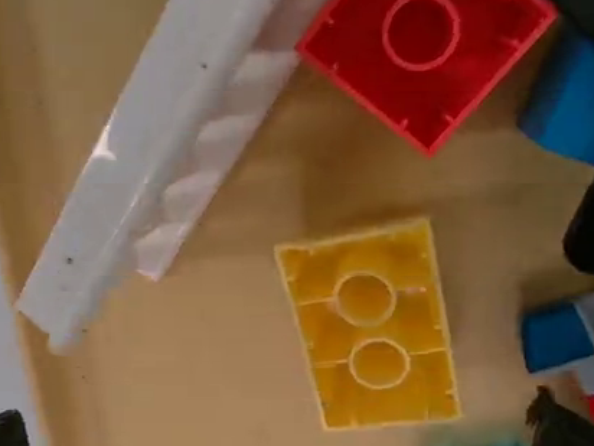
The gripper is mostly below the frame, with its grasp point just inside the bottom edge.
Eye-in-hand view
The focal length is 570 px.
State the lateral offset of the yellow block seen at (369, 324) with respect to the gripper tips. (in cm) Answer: 1.9 cm right or so.
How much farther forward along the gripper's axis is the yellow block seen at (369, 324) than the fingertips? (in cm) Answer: 3.0 cm in the pointing direction.
